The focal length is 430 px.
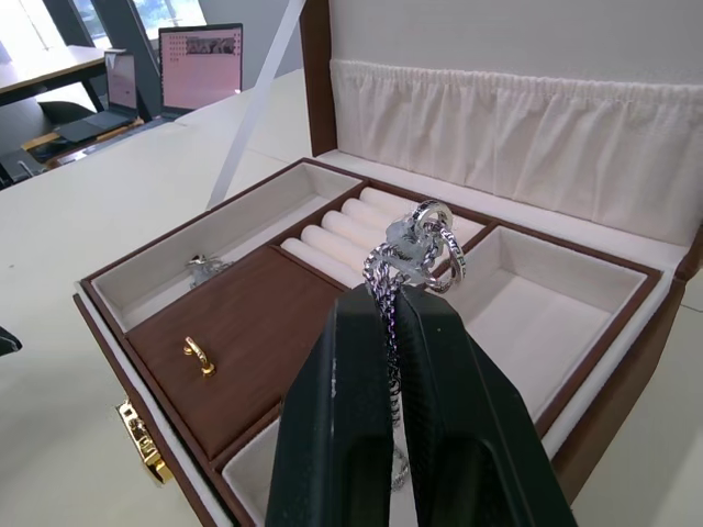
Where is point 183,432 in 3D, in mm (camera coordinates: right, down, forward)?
(-54, 55, 138)

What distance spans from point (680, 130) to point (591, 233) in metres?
0.050

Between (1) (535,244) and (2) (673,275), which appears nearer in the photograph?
(2) (673,275)

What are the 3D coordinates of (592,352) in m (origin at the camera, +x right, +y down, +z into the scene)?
(0.076, 0.028, 0.133)

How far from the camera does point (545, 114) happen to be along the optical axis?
7.33 inches

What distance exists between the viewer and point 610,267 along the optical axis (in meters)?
0.163

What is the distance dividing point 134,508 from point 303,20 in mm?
275

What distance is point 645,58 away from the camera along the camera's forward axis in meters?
0.154

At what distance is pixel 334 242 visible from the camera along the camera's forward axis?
0.210m

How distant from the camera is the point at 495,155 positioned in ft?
0.694

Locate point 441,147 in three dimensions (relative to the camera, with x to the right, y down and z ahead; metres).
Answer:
(0.050, -0.064, 0.235)

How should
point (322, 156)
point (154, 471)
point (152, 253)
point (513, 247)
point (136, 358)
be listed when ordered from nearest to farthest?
1. point (154, 471)
2. point (136, 358)
3. point (513, 247)
4. point (152, 253)
5. point (322, 156)

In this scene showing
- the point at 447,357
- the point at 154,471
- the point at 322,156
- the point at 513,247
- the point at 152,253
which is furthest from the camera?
the point at 322,156

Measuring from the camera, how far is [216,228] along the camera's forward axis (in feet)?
0.865

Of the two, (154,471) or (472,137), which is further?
(472,137)

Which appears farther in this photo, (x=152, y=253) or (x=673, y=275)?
(x=152, y=253)

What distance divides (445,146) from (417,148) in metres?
0.020

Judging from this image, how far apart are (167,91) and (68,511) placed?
110.5 cm

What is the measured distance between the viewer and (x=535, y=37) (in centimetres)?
18.1

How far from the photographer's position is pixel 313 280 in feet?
0.611

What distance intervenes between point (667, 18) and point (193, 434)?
21.3cm

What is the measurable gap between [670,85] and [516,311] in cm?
10.2

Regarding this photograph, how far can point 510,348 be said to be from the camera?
17.5cm
